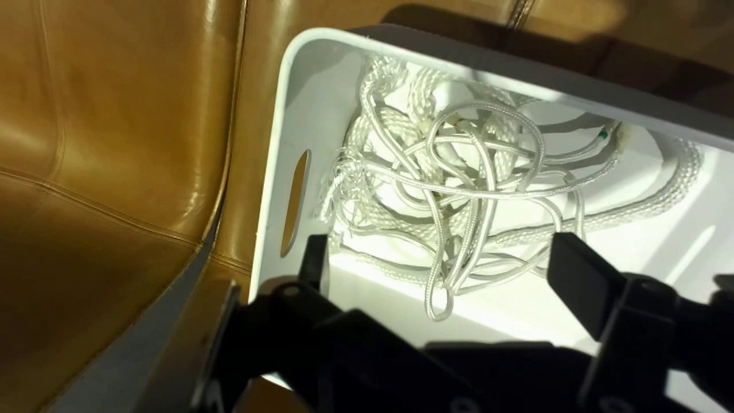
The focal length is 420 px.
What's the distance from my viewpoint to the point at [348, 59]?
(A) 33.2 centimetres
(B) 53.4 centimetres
(A)
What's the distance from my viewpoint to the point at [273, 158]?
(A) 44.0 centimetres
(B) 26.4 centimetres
(B)
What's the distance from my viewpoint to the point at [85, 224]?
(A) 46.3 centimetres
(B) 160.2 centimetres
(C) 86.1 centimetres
(A)
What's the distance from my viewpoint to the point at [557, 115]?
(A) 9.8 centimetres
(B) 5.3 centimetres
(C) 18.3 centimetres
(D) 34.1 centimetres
(D)
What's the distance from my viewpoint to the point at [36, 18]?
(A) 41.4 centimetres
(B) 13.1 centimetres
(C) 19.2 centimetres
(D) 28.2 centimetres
(A)
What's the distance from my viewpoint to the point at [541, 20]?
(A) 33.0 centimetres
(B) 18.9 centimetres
(A)
